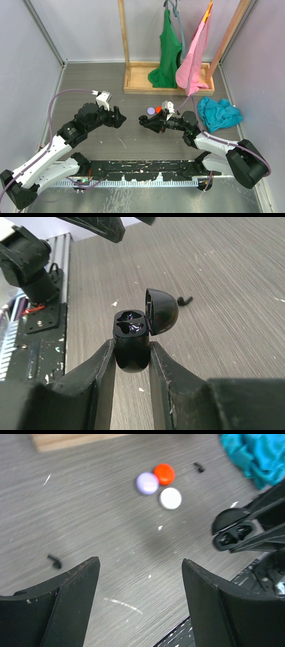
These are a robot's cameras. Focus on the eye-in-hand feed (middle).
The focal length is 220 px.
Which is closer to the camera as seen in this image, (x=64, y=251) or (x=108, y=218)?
(x=108, y=218)

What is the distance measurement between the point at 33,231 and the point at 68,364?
1.694ft

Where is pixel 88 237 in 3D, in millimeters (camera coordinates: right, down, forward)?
(-177, -282, 707)

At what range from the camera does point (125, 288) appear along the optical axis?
46.1 cm

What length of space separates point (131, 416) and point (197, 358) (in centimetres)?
12.2

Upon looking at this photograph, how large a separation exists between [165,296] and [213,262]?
14.89 inches

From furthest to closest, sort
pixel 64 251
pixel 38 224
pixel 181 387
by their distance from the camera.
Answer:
pixel 38 224 > pixel 64 251 > pixel 181 387

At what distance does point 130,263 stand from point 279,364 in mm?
360

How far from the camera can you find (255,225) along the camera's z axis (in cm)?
51.8

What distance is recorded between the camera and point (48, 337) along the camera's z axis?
40.7cm

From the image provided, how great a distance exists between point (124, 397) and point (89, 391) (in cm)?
25.3

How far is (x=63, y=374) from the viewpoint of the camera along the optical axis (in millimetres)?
353

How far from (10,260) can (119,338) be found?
341 millimetres

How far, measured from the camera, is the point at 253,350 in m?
0.32

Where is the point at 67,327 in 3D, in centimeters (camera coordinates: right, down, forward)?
(-14.3, 0.8, 41.9)

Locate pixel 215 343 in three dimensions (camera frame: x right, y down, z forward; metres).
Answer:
(0.109, 0.030, 0.337)

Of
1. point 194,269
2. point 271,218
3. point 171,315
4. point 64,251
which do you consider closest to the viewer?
point 171,315

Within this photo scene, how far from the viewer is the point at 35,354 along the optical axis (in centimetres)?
38.6

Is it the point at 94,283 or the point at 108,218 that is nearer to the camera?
the point at 108,218

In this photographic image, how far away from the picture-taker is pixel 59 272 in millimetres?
533

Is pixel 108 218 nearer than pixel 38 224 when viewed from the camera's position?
Yes

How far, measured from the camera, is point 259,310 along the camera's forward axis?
14.19 inches

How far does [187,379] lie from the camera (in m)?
0.08
